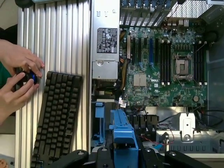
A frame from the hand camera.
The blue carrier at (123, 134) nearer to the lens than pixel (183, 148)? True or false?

true

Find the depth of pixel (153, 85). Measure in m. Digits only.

0.491

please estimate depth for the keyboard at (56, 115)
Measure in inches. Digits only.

18.4

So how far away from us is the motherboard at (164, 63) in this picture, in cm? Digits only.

49.4

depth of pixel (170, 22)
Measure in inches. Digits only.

19.1

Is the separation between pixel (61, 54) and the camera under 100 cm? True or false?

true

